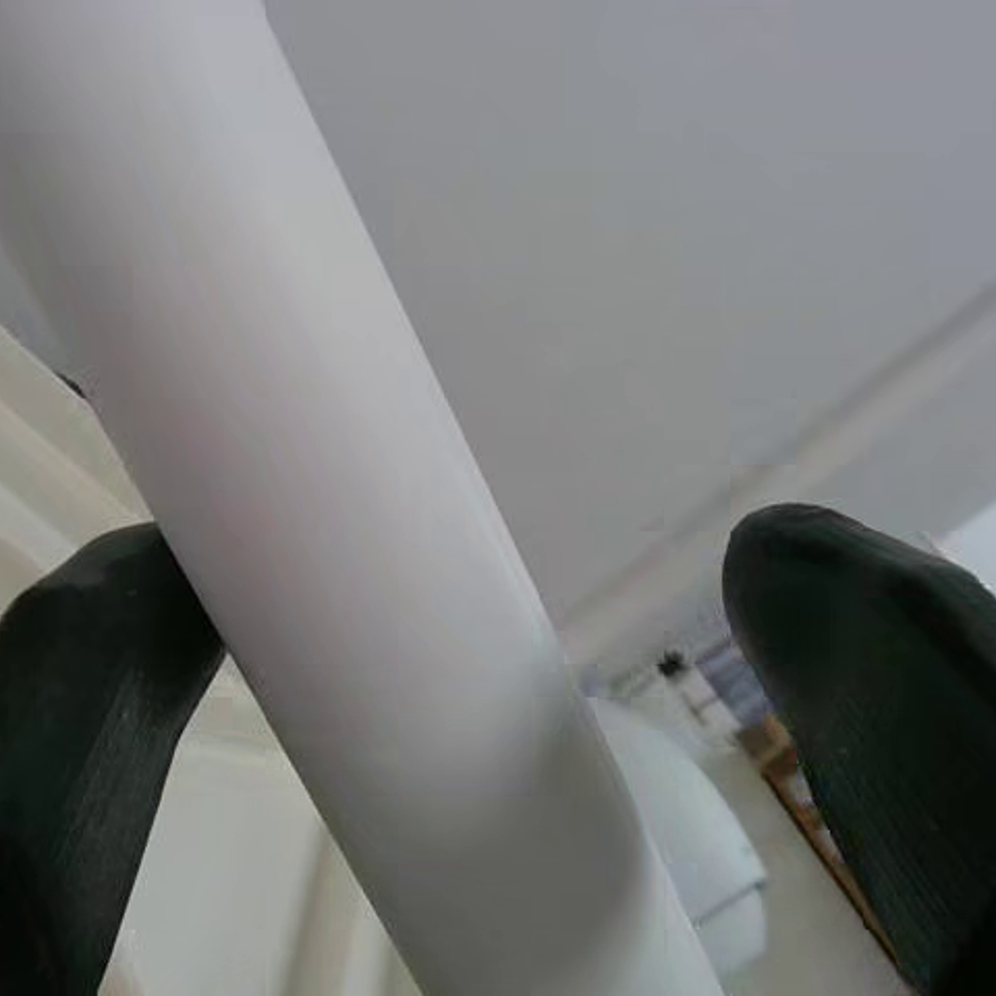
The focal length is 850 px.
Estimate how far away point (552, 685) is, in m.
0.081
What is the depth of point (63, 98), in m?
0.067
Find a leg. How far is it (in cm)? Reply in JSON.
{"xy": [335, 519], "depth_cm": 7.3}
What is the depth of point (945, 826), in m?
0.065
